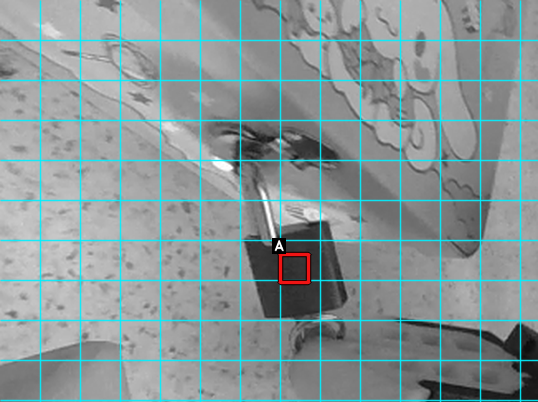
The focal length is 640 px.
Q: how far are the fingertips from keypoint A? approx. 8.3 centimetres
